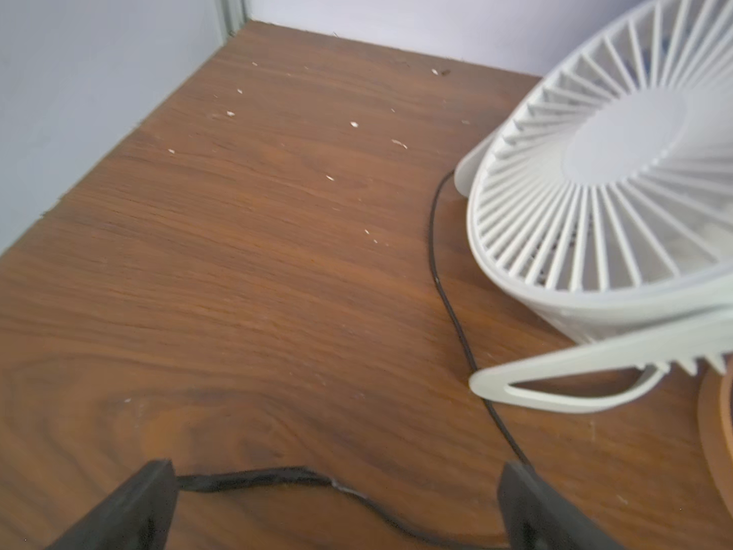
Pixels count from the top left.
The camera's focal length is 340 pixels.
How far away is the small white desk fan near 640,184 from the hand's fingertips in inches? Leave out the unit.
6.1
